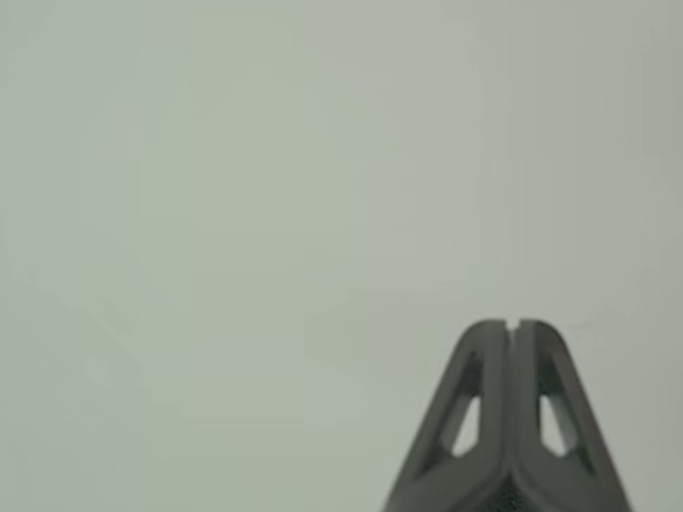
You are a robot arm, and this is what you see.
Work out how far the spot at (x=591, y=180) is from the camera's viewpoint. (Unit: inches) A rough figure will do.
It's 25 in away.

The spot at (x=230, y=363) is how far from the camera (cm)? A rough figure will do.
Estimated at 76 cm.

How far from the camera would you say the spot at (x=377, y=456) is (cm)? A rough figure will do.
Around 79 cm.

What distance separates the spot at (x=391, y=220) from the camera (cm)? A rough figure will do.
Close to 67 cm.

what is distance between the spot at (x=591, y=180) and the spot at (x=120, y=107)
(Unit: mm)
Somewhere around 352 mm.

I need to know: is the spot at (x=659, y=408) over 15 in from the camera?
yes

